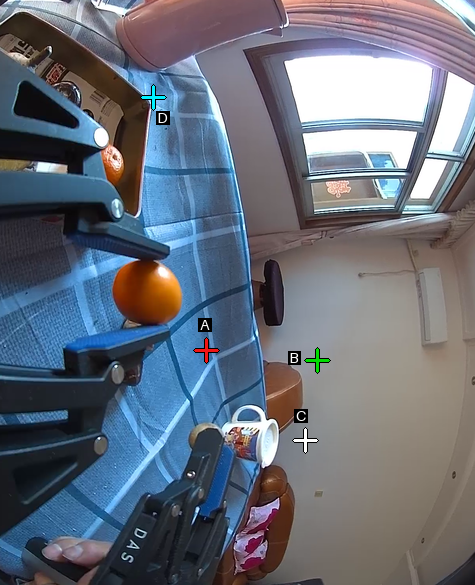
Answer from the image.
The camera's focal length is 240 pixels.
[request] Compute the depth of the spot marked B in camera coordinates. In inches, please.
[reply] 91.9
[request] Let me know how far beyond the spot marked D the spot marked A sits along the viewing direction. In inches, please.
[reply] 5.7
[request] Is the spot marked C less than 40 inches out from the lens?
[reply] No.
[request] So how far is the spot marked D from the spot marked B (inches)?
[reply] 98.3
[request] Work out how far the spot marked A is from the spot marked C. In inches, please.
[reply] 97.1
